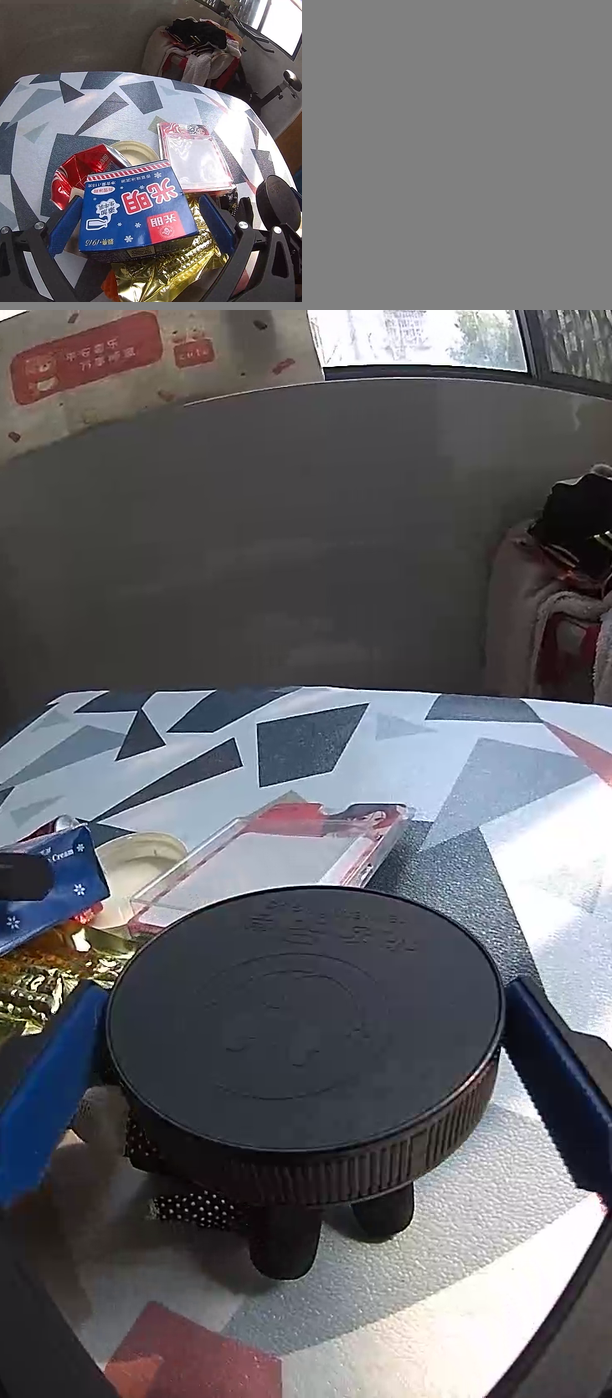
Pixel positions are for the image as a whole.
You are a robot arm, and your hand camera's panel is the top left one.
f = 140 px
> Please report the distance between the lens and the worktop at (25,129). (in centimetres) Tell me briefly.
About 20.4 cm from the camera.
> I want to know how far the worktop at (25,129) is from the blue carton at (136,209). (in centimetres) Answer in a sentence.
The distance is about 27.9 cm.
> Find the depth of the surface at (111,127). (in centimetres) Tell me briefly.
25.4 cm from the camera.
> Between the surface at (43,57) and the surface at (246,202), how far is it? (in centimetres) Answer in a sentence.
They're about 113.3 cm apart.
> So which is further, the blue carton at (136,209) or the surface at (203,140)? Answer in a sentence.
The surface at (203,140) is the farther one.
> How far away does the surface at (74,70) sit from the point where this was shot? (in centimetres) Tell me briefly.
Roughly 80.8 cm from the viewpoint.
